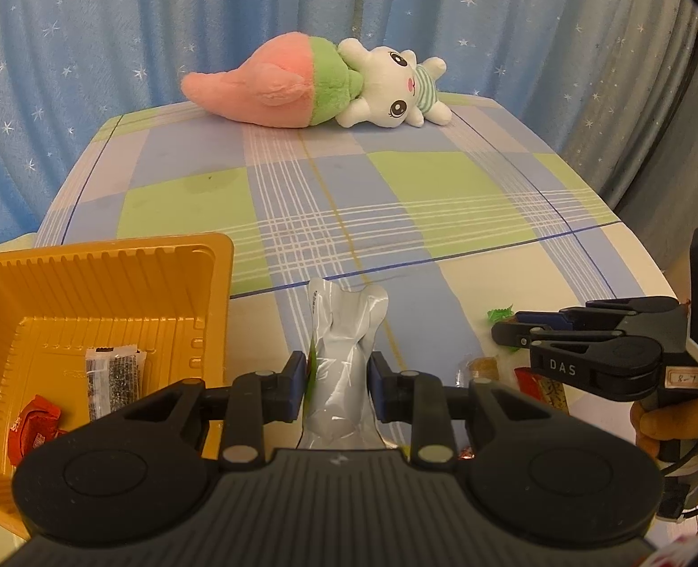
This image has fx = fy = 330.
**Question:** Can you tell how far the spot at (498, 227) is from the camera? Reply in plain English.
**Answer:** The spot at (498, 227) appears at a camera distance of 340 millimetres.

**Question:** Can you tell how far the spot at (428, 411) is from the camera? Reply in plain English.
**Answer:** The spot at (428, 411) appears at a camera distance of 77 millimetres.

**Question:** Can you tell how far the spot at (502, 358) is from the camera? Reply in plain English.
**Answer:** The spot at (502, 358) appears at a camera distance of 246 millimetres.

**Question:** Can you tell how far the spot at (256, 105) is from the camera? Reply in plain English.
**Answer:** The spot at (256, 105) appears at a camera distance of 361 millimetres.

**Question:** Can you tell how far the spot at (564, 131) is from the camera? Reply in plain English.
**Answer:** The spot at (564, 131) appears at a camera distance of 733 millimetres.

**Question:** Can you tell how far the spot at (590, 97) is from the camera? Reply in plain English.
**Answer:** The spot at (590, 97) appears at a camera distance of 794 millimetres.

